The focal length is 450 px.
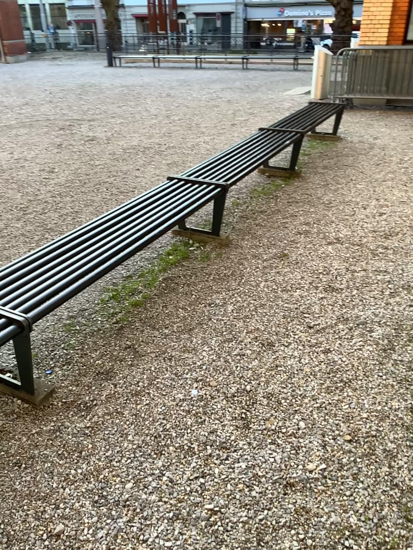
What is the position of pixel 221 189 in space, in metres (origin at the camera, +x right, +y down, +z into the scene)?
(0.12, -0.63, 3.56)

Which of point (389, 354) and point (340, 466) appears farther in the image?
point (389, 354)

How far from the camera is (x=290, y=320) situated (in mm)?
2727

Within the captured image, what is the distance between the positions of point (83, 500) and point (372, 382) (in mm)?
1415

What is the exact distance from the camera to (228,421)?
2.04 m

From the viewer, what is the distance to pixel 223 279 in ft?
10.4

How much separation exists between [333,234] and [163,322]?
1.82m

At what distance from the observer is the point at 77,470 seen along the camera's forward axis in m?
1.82

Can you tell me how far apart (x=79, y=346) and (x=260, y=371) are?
1018 mm

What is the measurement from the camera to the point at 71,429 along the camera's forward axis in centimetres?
201

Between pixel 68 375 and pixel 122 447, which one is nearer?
pixel 122 447

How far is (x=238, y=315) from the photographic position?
9.11ft

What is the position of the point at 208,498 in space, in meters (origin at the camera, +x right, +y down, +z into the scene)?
(0.01, 0.86, 1.70)

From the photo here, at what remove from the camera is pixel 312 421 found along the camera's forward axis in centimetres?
203

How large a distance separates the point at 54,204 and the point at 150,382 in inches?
110

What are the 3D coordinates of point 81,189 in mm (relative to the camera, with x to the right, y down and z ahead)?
(-1299, -839, 4762)

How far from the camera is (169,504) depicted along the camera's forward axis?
1.68m

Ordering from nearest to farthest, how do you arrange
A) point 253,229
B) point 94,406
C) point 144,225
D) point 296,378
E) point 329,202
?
point 94,406 → point 296,378 → point 144,225 → point 253,229 → point 329,202

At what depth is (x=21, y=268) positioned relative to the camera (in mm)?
2352

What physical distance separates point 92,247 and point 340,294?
1.60 meters

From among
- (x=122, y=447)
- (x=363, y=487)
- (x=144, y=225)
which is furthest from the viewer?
(x=144, y=225)

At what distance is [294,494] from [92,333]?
1.45 m
